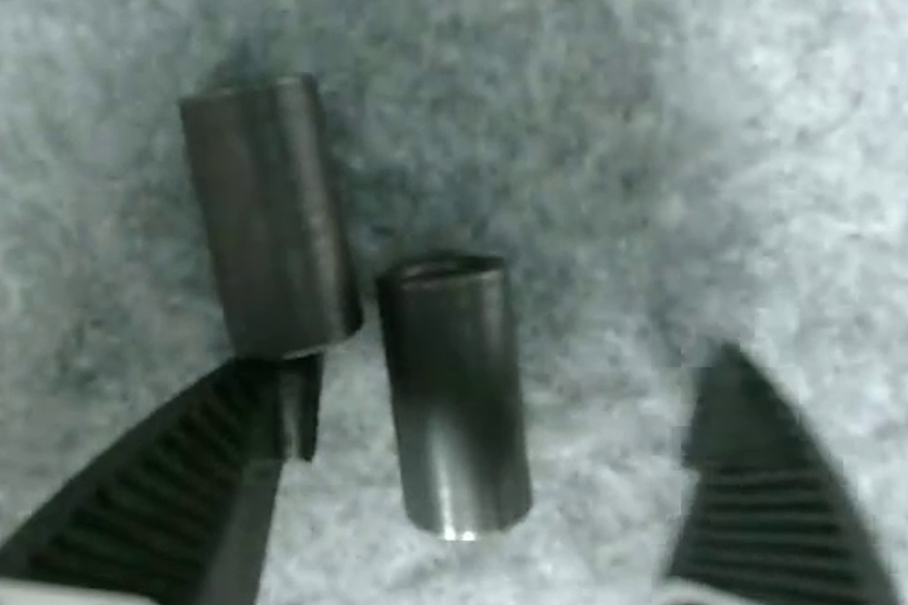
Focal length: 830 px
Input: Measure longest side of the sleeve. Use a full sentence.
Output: Taking its longest dimension, the sleeve measures about 3.6 centimetres.
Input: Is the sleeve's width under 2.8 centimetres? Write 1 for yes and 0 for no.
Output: 1
